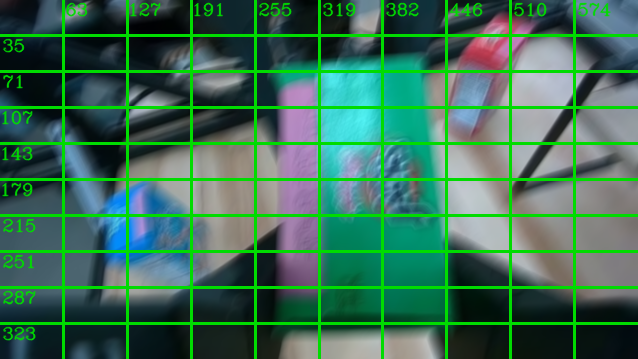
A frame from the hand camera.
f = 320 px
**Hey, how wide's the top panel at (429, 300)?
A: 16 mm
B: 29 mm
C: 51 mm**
B

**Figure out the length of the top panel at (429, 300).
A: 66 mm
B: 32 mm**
A

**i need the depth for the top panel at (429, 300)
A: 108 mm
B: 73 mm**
B

